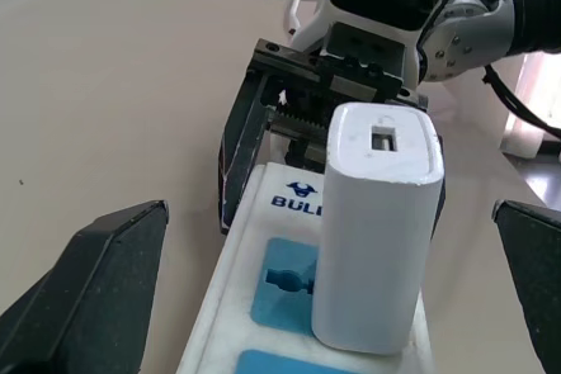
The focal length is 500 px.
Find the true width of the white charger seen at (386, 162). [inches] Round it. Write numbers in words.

one inch

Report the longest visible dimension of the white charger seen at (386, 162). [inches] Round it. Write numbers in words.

two inches

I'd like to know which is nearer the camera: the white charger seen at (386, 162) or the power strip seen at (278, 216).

the white charger

